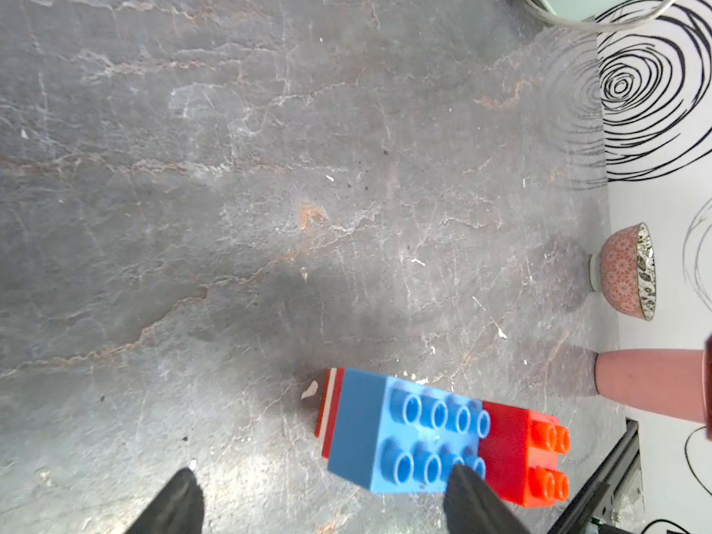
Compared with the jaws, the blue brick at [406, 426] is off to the right.
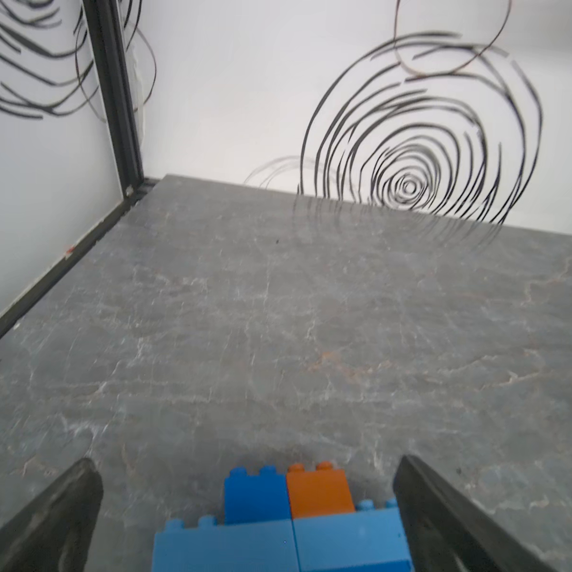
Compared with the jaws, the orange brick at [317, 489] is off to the right.
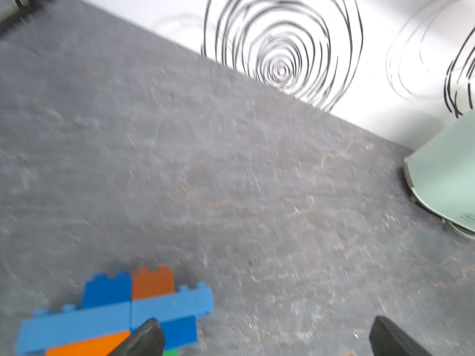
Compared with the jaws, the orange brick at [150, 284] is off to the left.
